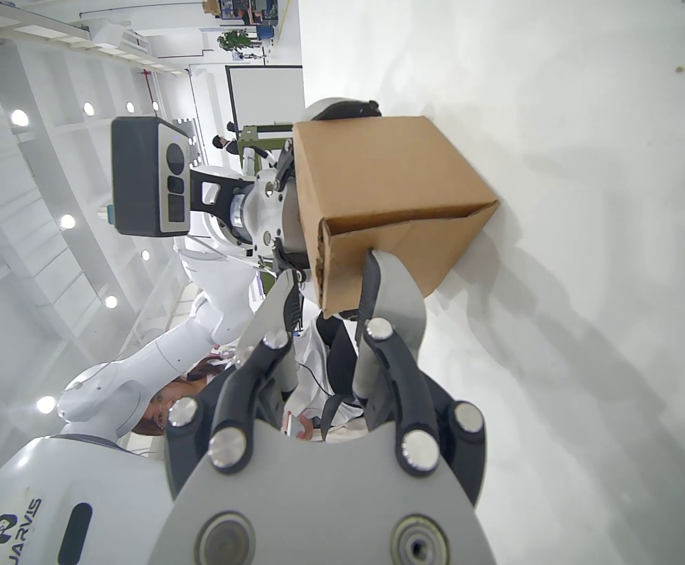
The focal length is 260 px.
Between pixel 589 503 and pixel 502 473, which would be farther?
pixel 502 473

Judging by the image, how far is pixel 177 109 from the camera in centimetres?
553.7

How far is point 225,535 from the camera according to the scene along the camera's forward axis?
41mm

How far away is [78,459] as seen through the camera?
0.31 m

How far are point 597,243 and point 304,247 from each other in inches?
6.17

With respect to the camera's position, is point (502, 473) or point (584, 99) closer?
point (584, 99)

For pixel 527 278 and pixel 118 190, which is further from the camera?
pixel 118 190

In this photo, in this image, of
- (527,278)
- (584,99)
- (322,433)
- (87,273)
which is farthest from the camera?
(87,273)

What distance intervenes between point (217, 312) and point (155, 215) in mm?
367

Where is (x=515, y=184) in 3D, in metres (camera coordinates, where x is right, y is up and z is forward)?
(0.071, 0.033, 0.100)

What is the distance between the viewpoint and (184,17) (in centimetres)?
369.4

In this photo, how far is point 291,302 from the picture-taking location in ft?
0.35

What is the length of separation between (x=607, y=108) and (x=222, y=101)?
22.177ft

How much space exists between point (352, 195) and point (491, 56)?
0.08m

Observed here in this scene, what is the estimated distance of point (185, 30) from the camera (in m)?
3.87

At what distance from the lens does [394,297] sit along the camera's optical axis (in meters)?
0.10

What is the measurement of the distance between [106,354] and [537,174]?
19.340 feet

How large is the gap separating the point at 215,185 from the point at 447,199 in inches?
7.65

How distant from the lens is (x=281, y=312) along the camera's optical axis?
0.10 m

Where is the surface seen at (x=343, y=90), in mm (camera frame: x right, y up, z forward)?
(5, 196, 279)

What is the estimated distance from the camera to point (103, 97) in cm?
419.8

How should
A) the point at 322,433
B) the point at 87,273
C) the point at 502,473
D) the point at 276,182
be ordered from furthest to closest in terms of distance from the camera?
the point at 87,273 → the point at 322,433 → the point at 276,182 → the point at 502,473

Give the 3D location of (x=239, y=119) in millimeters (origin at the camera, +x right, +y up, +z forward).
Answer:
(-535, 795, 1347)
